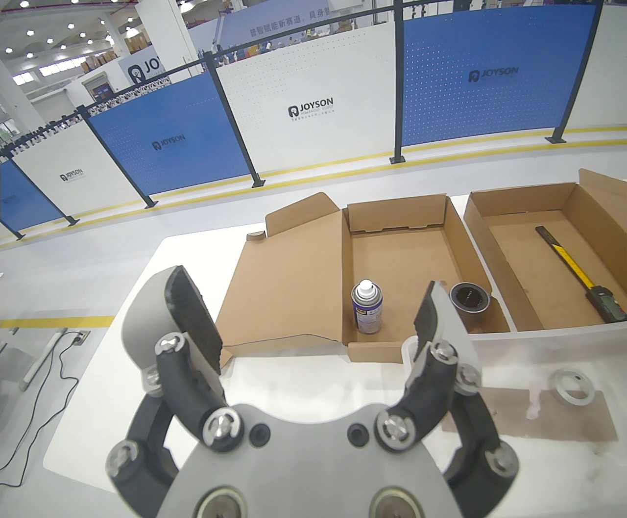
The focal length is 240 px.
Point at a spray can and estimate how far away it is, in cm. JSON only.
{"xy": [366, 296], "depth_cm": 32.1}
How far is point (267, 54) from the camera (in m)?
1.77
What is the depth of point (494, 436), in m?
0.07
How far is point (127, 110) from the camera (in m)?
2.09
